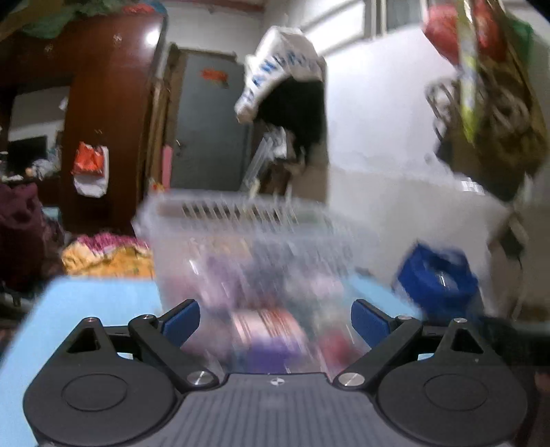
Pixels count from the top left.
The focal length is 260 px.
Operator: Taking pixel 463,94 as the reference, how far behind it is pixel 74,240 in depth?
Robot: about 65.7 cm
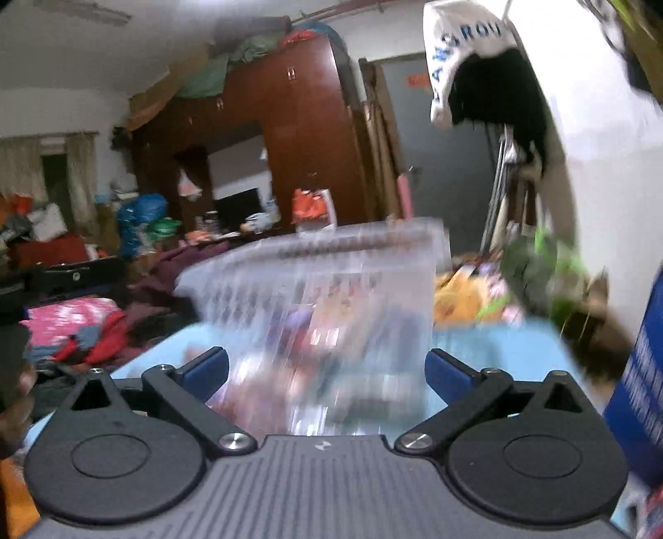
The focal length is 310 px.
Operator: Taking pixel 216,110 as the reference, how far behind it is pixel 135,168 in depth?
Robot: about 56.2 cm
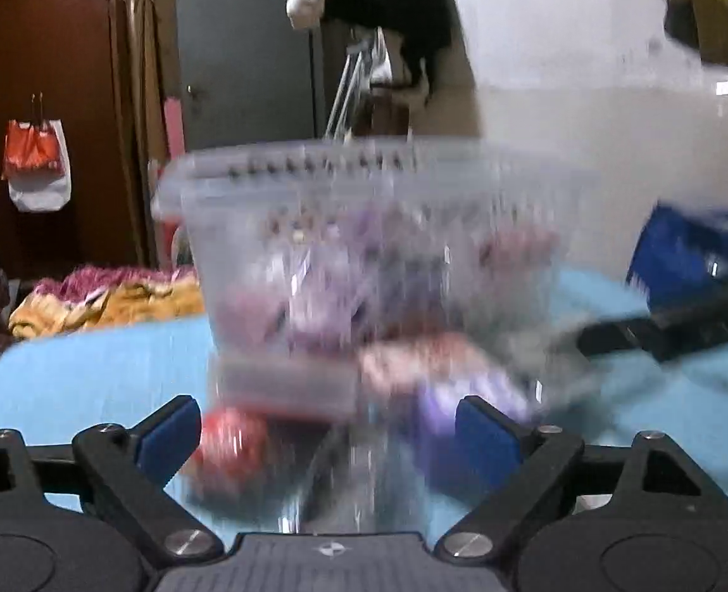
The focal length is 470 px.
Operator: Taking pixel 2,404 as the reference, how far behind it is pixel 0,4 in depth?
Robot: about 116.2 cm
